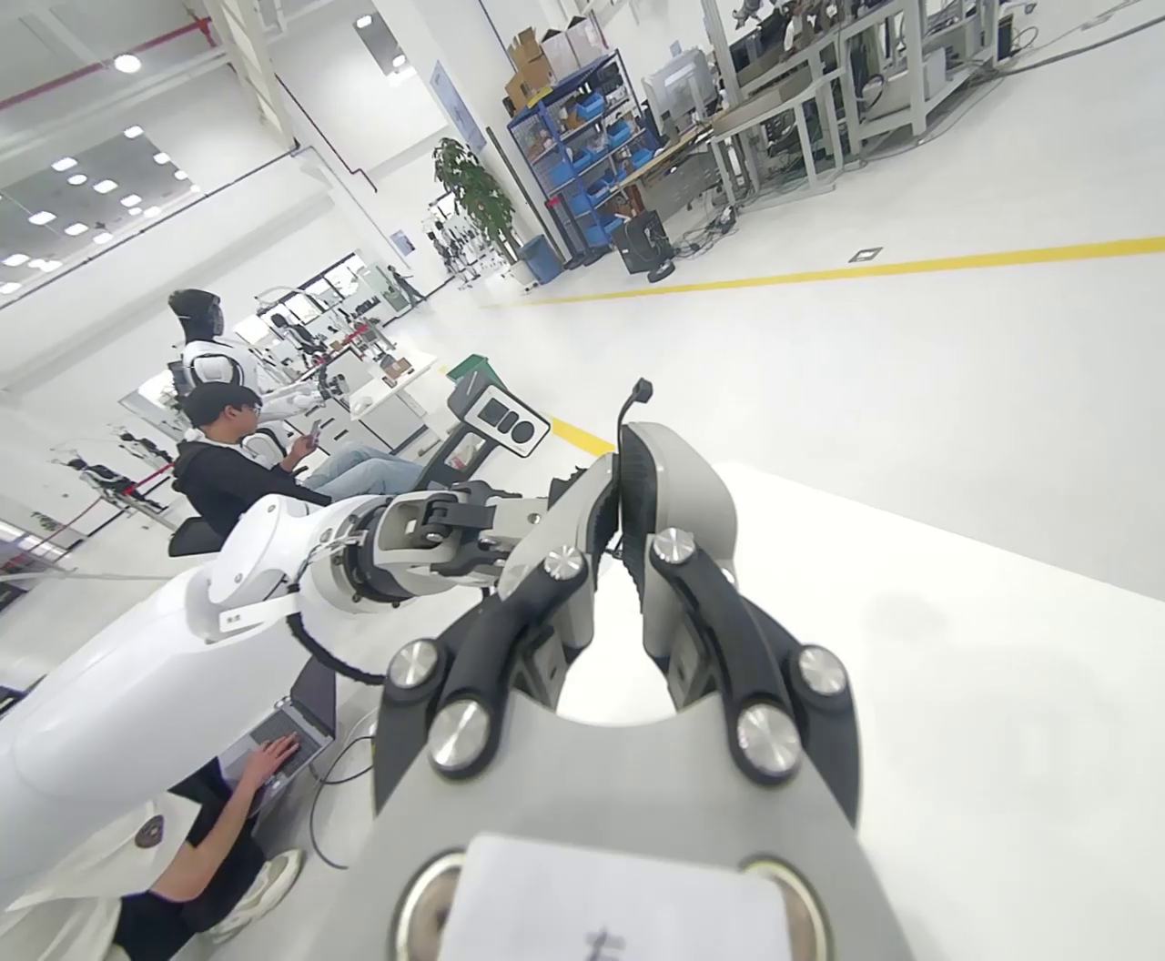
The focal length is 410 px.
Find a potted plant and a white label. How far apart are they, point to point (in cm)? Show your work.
Potted plant: pixel (475, 191), depth ≈ 461.2 cm
White label: pixel (528, 899), depth ≈ 4.5 cm
Difference across the image ≈ 339.5 cm
Depth difference = 461.2 - 4.5 = 456.7 cm
Distance = √(difference across the image² + depth difference²) = √(339.5² + 456.7²) = 569.1 cm
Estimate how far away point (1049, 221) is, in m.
1.670
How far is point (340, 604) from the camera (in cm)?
24.2
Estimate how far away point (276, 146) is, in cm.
510.4
